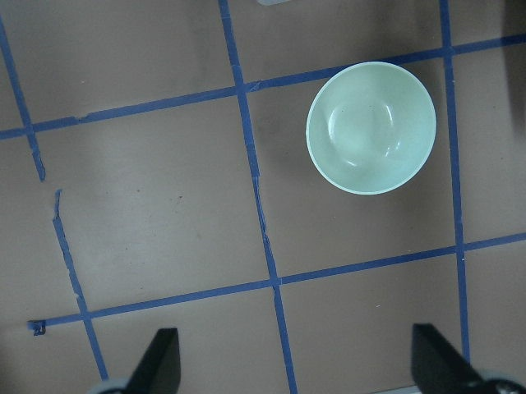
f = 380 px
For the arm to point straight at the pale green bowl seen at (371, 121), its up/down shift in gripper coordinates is 11.4 centimetres up.
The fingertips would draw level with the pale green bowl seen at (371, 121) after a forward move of 29.8 centimetres.
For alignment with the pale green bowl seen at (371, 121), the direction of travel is right.
